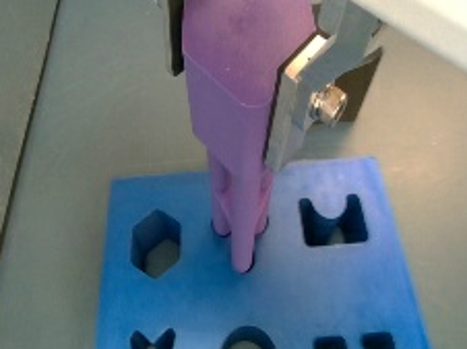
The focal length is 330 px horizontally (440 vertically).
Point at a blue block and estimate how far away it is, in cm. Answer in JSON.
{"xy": [354, 304], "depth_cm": 22.8}
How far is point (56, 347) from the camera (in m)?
0.27
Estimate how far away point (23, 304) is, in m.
0.29
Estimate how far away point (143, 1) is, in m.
0.45
